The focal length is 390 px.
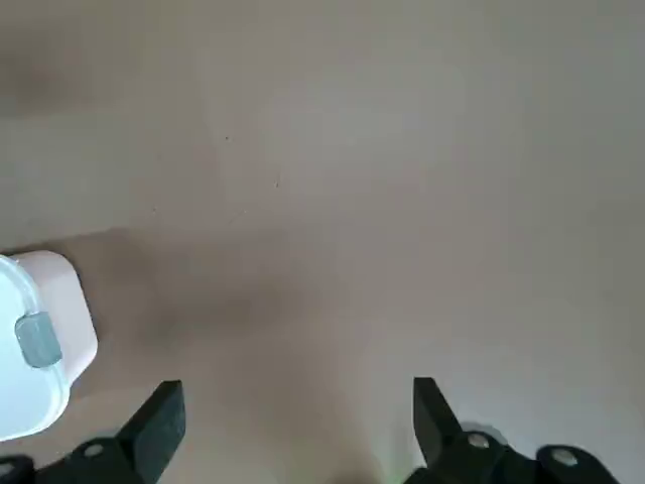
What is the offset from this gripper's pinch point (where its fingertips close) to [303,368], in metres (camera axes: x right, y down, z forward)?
(-0.024, 0.152, 0.489)

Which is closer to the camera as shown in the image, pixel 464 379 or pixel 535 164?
pixel 535 164

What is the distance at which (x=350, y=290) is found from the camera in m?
0.626

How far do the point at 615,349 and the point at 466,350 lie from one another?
263mm

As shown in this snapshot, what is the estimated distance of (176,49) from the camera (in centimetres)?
55.4

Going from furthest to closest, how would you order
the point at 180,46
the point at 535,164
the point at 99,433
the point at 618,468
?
1. the point at 618,468
2. the point at 99,433
3. the point at 535,164
4. the point at 180,46

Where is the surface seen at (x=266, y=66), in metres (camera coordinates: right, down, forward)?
(-0.083, -0.258, 0.563)

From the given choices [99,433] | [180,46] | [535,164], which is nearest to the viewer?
[180,46]

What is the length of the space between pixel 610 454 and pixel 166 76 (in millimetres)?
977

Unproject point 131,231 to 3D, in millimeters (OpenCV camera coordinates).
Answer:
(-294, -19, 595)

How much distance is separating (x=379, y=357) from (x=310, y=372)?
0.116 metres

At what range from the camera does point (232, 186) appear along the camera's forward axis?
1.935ft

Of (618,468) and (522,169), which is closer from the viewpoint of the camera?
(522,169)

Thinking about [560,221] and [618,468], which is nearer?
[560,221]

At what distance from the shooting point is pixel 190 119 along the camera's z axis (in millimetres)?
571

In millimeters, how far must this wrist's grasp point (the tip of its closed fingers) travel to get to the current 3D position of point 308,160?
469

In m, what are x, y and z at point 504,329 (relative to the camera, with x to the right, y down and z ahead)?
(0.301, 0.143, 0.648)

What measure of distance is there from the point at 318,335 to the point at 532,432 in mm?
422

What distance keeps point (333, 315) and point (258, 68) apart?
1.285 ft

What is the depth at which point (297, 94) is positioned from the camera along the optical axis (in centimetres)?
57.2

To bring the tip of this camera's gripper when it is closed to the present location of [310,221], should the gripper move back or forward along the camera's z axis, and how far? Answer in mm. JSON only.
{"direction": "forward", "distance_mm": 448}

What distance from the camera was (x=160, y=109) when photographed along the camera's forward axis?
0.567m

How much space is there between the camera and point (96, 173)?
578mm

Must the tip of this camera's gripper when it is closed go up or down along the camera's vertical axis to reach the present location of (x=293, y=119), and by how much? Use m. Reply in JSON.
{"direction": "up", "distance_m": 0.239}

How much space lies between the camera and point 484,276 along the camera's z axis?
0.631 meters

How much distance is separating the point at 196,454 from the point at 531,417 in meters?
0.586

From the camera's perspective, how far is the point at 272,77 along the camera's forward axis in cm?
56.6
